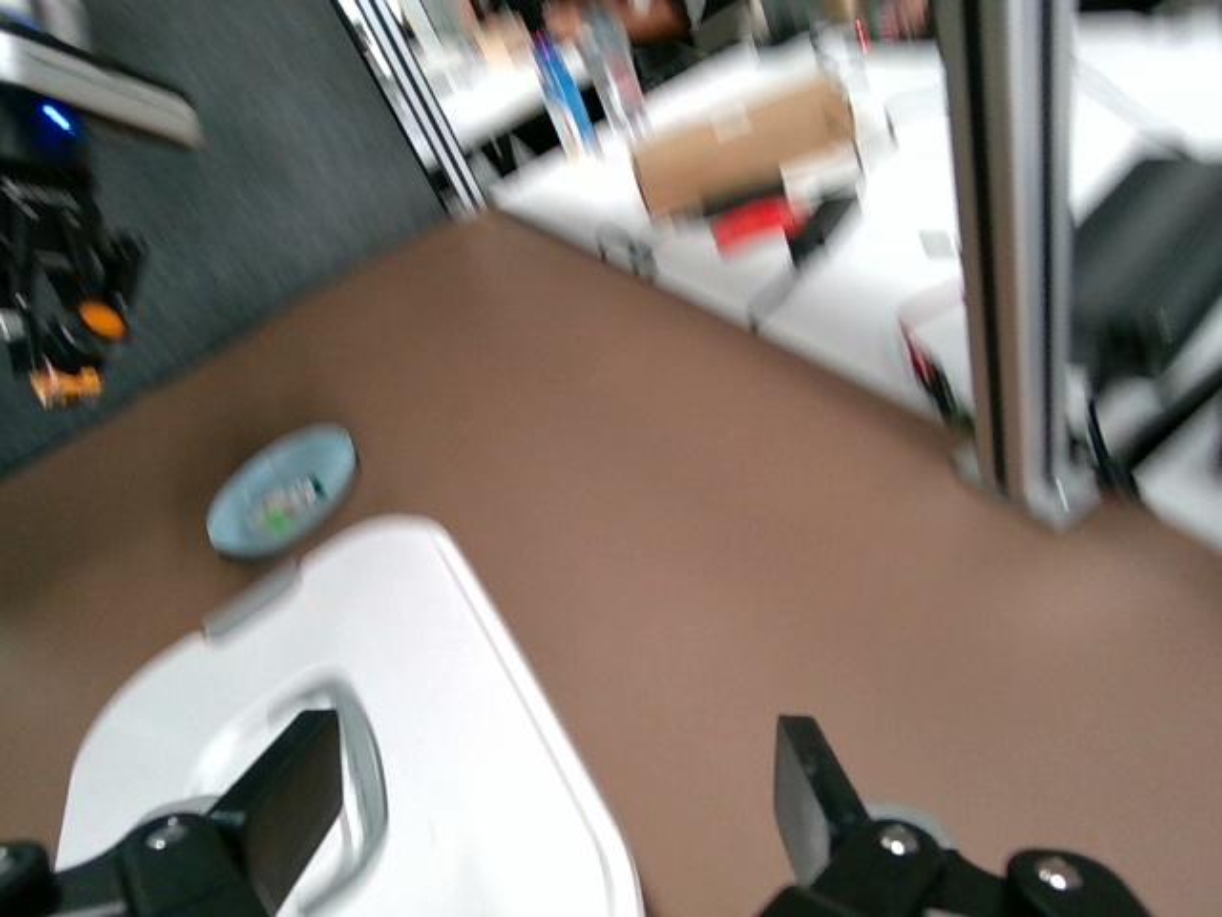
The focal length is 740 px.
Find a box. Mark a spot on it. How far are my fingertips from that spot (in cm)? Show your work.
Where the fingertips would meet: pixel (567, 731), depth ≈ 16.4 cm
Box: pixel (736, 151), depth ≈ 99.3 cm
Ahead = object depth - fingertip depth = 99.3 - 16.4 = 82.9 cm
Right of the fingertips ≈ 17.3 cm
Down from the fingertips ≈ -47.8 cm
Straight-line distance = √(ahead² + right² + down²) = √(82.9² + 17.3² + (-47.8)²) = 97.2 cm
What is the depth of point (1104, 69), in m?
0.879
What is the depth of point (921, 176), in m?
0.863
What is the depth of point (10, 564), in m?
0.991
